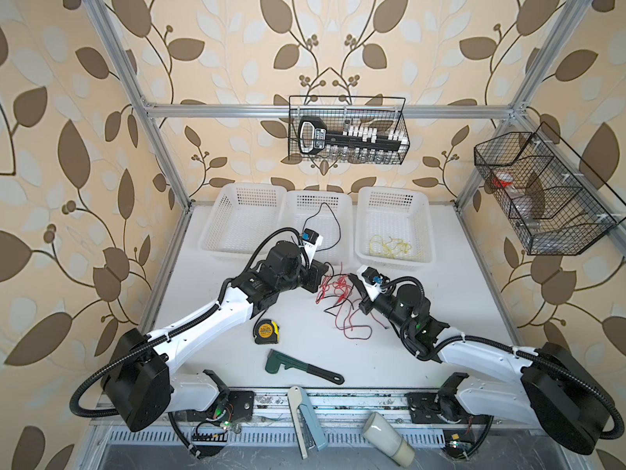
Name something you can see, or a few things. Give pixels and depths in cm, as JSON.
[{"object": "yellow cable", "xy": [395, 248], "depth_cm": 105.8}, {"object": "green black pipe wrench", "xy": [276, 358], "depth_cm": 81.9}, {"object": "red item in wire basket", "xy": [496, 181], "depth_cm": 83.3}, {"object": "beige cylindrical roll", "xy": [375, 430], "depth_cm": 67.2}, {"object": "black socket set holder", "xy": [314, 136], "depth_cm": 85.3}, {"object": "yellow black tape measure", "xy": [267, 331], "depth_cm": 85.2}]
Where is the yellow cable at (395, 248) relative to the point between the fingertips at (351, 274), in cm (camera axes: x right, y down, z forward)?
20.3, -5.9, 25.5
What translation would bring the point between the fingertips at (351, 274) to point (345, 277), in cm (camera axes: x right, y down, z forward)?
-1.3, 1.1, 1.4
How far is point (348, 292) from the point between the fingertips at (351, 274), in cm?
9.5
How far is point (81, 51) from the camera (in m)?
0.702
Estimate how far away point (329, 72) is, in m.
0.855
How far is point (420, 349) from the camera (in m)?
0.627
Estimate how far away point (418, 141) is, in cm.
102.5
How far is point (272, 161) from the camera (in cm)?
110.0
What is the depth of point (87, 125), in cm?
72.8
